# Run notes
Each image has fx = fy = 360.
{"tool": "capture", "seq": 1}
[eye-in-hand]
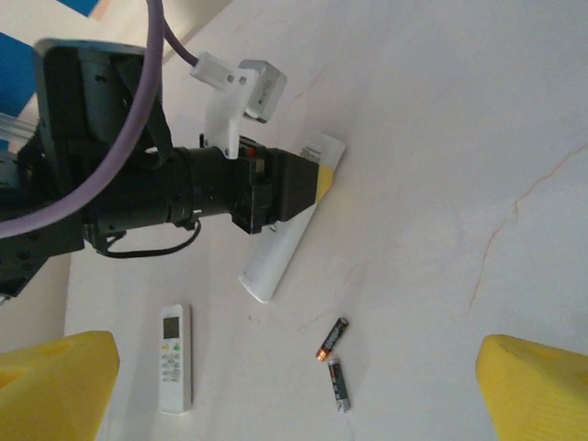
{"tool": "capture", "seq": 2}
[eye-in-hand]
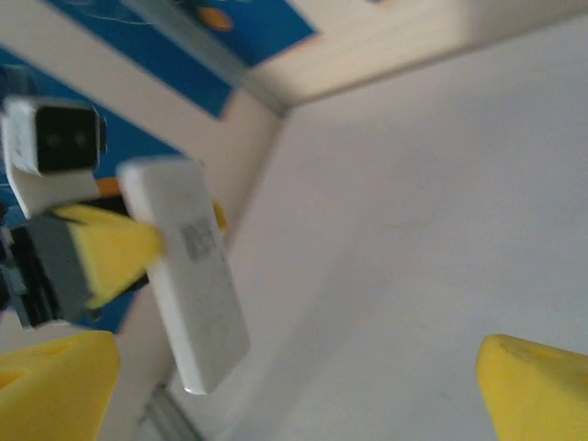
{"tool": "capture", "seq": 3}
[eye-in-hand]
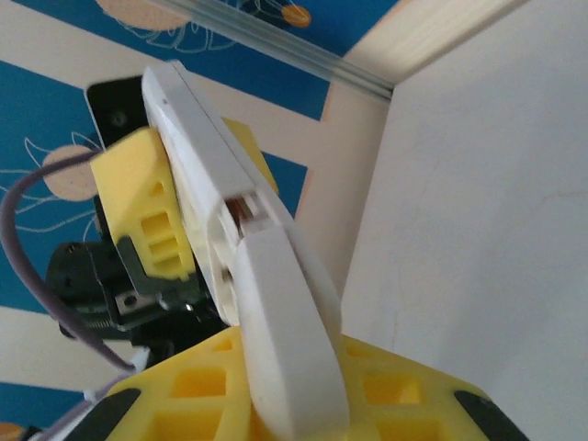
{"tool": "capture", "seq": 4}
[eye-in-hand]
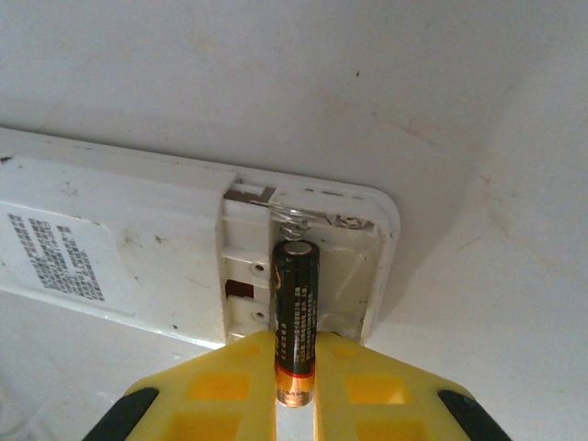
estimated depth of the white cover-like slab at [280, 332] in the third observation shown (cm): 5.7
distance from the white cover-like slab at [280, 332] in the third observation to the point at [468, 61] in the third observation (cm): 67.3
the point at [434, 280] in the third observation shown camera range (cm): 51.8
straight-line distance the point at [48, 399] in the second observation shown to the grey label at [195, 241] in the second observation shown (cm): 13.3
